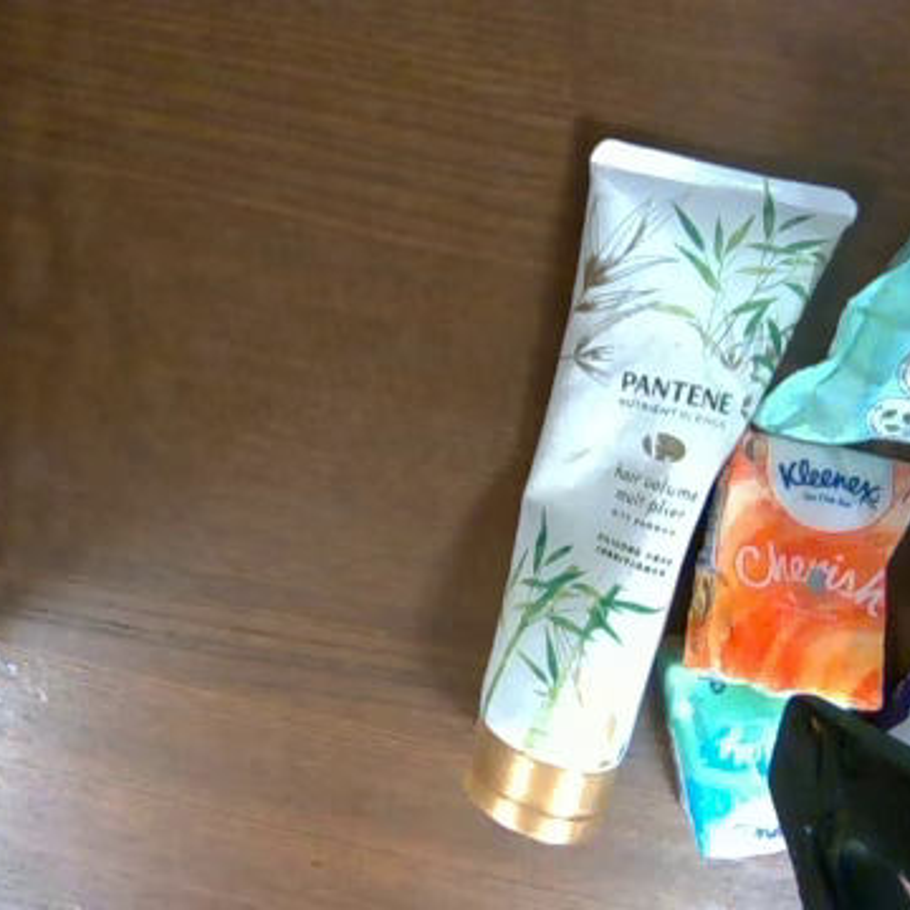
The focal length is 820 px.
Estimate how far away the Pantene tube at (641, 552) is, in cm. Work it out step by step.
Actual span ≈ 21.4 cm
Endpoints: (578, 840), (727, 166)
Span in pixels = √((727 - 578)² + (840 - 166)²) = 690 px
Depth = focal length × actual span / span in pixels = 820 × 21.4 / 690 = 25.4 cm
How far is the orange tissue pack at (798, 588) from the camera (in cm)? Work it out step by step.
Actual span ≈ 7.3 cm
Endpoints: (777, 694), (827, 449)
Span in pixels = √((827 - 777)² + (694 - 449)²) = 250 px
Depth = focal length × actual span / span in pixels = 820 × 7.3 / 250 = 23.9 cm
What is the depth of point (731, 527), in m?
0.243
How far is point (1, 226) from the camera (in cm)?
28.2
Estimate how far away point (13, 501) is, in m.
0.308
